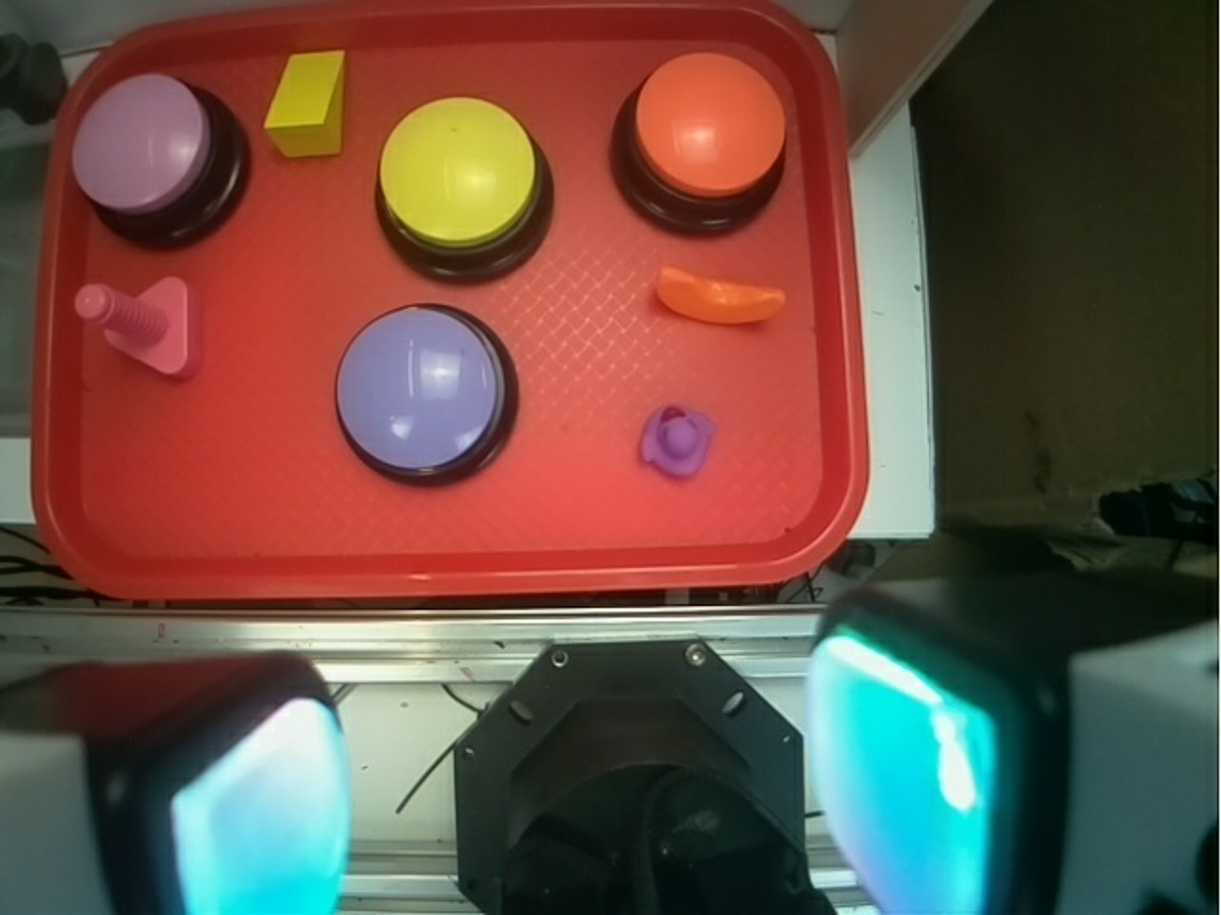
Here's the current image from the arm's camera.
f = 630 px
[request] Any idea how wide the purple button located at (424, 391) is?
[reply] 0.08 meters
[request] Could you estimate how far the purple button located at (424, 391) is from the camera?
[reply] 0.28 meters
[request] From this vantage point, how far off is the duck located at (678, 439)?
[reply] 0.29 meters
